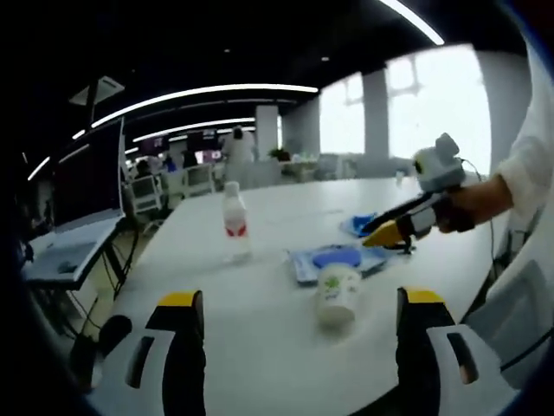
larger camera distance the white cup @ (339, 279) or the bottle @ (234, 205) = bottle
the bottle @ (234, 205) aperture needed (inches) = 1.9
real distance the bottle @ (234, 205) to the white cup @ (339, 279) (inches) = 10.0
